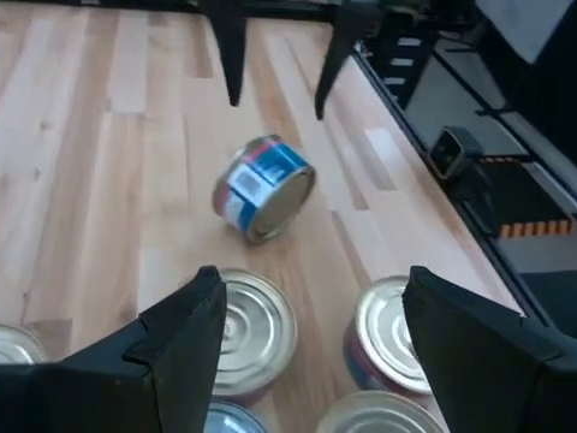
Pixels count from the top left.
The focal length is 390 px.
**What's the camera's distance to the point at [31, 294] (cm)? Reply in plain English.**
The depth of the point at [31, 294] is 27.8 centimeters.

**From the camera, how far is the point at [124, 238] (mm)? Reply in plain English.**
Relative to the camera, the point at [124, 238] sits at a depth of 326 millimeters.

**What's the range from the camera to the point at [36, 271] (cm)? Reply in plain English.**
In camera coordinates, the point at [36, 271] has a depth of 29.2 centimeters.

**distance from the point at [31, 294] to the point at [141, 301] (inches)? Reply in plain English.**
In the real scene, the point at [31, 294] and the point at [141, 301] are separated by 3.1 inches, point to point.

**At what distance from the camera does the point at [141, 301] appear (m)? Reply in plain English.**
The point at [141, 301] appears at a camera distance of 0.291 meters.

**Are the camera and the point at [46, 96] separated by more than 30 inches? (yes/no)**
no

